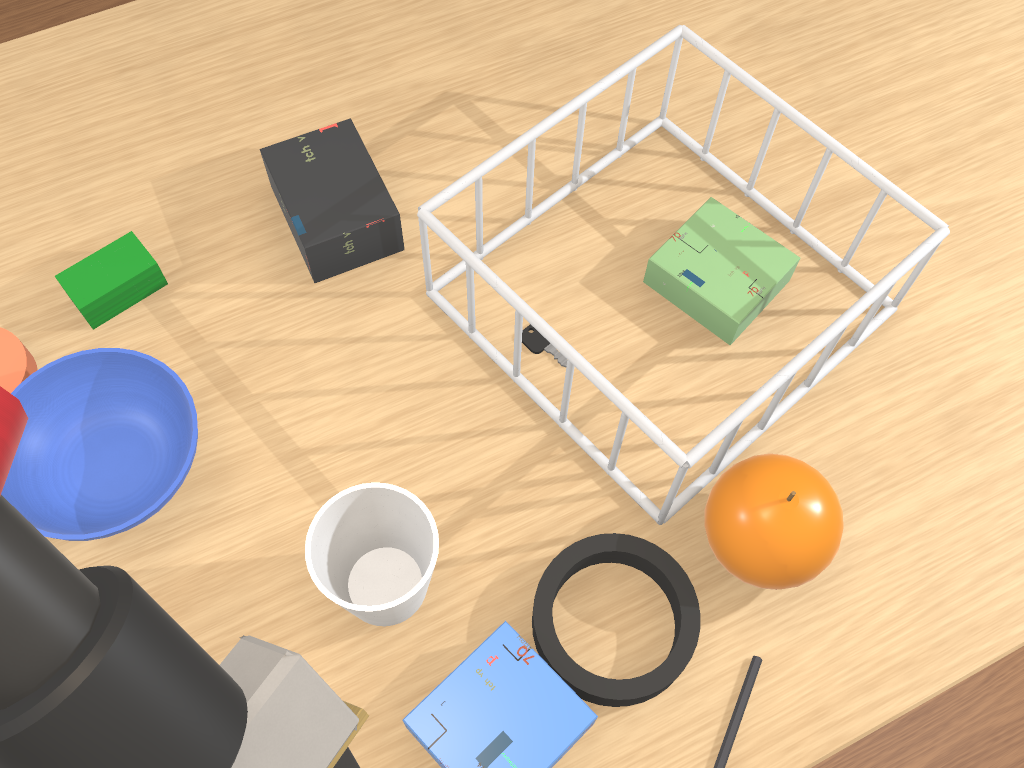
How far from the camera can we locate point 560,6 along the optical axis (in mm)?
853

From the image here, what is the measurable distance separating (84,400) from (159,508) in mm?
109

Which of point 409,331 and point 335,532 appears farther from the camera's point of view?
point 409,331

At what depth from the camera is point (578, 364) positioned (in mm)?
586

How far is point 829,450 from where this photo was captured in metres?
0.673

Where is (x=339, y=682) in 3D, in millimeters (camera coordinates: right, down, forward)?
(-102, 177, 600)

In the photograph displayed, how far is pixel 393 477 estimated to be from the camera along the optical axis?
0.659 meters

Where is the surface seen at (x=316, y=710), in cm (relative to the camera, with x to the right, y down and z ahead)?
(-7.5, 12.5, 38.8)

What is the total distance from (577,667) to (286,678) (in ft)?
0.802

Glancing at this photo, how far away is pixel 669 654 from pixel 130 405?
38.1cm

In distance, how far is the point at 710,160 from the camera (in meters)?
0.772

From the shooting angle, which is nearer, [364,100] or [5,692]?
[5,692]

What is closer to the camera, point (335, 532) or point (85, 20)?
point (335, 532)

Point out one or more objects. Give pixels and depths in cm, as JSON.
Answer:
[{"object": "key", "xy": [541, 344], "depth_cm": 70.2}, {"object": "cup", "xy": [373, 552], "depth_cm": 63.2}]

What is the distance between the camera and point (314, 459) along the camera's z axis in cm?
66.4

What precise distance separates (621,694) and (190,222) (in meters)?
0.454

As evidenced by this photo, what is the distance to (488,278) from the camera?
61.1 cm

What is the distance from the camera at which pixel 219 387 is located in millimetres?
687
